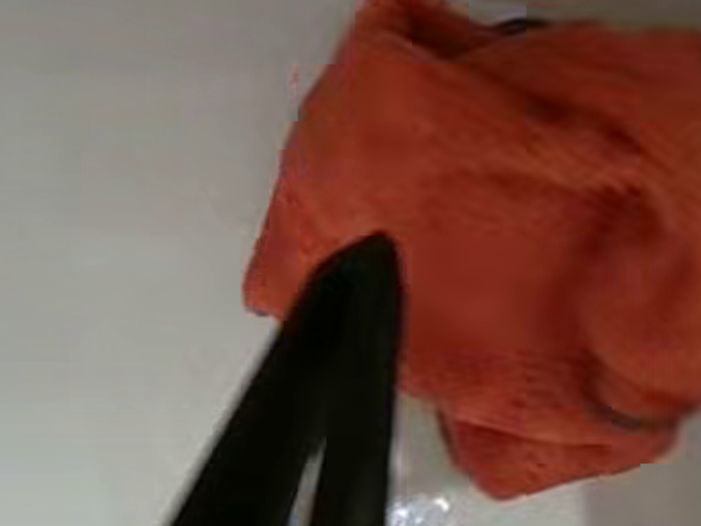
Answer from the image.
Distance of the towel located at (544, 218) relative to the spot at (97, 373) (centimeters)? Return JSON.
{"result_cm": 12.1}
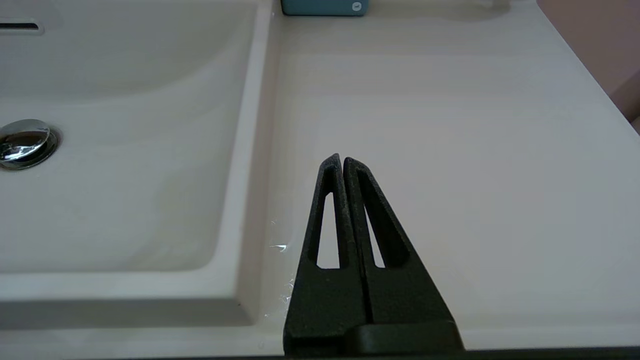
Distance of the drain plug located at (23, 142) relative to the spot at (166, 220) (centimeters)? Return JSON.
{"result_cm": 20.9}
